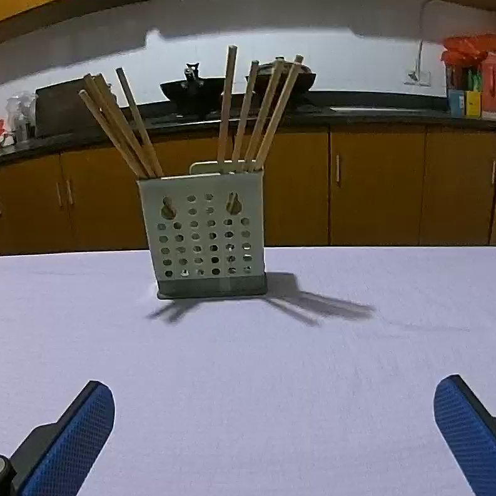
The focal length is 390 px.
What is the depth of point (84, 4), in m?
1.47
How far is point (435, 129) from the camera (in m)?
1.47
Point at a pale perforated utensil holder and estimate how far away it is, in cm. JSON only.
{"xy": [204, 216], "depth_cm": 40.5}
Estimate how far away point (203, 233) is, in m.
0.41
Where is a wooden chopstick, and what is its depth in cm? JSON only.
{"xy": [152, 154], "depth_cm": 36.9}
